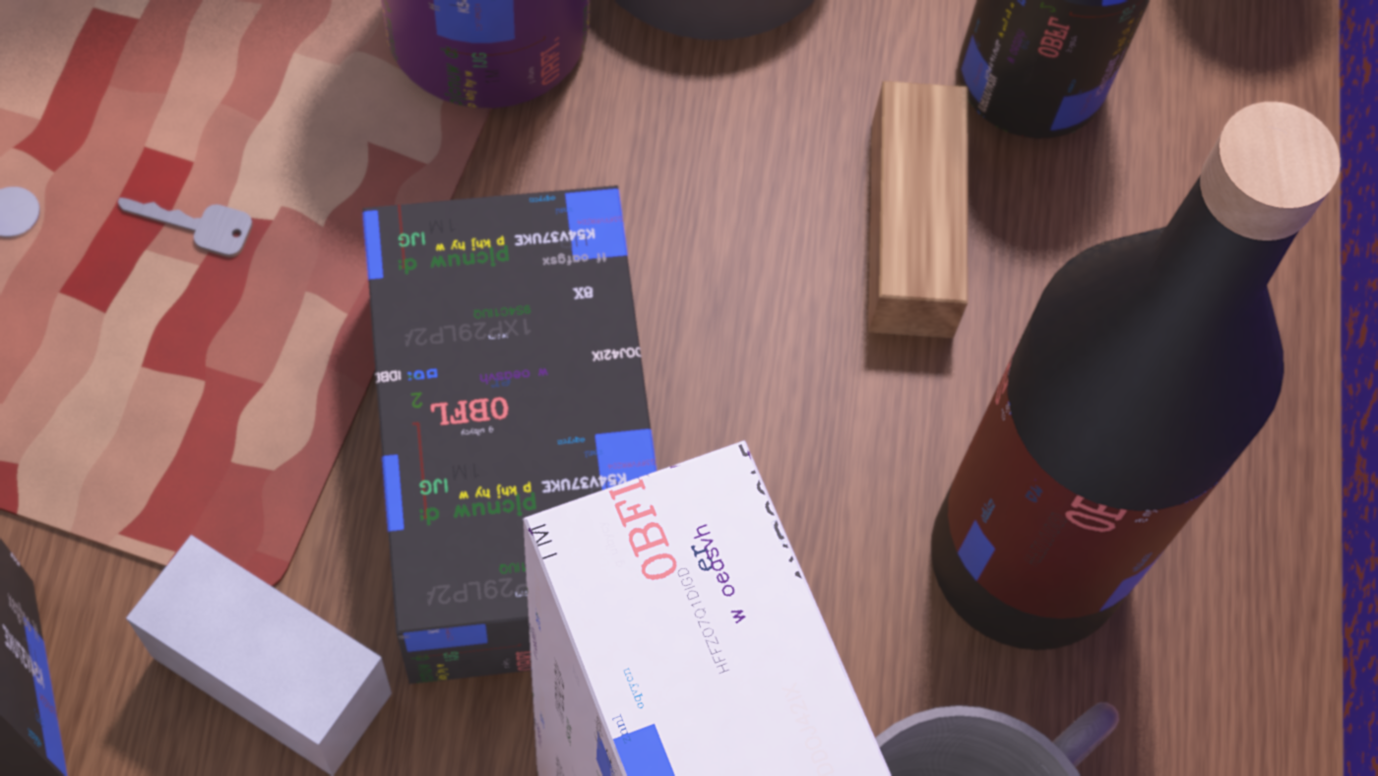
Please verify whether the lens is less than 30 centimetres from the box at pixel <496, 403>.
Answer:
no
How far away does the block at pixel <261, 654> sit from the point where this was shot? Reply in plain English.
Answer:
Somewhere near 70.4 centimetres.
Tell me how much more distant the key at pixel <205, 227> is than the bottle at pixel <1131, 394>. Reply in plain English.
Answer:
Roughly 23.0 centimetres farther from the camera.
